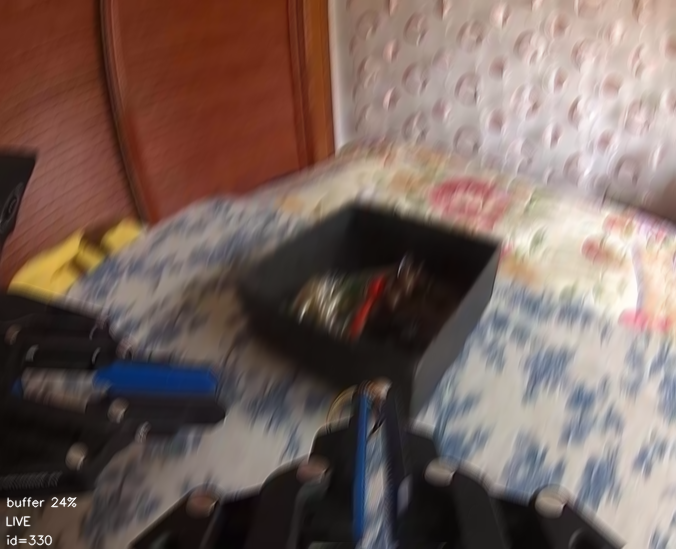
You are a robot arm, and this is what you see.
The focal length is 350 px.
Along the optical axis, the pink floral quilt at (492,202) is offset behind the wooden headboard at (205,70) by 15 centimetres.
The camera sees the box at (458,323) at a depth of 18 centimetres.
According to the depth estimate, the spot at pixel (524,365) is 20 centimetres from the camera.
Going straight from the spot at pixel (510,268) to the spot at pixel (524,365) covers 60 centimetres.
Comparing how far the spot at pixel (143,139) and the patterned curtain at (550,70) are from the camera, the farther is the patterned curtain at (550,70).
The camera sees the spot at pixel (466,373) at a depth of 20 centimetres.
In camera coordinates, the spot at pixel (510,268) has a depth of 73 centimetres.
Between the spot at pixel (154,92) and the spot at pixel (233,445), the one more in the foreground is the spot at pixel (233,445).
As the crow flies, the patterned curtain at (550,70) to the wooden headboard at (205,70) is 159 centimetres.
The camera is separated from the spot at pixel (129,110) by 73 centimetres.
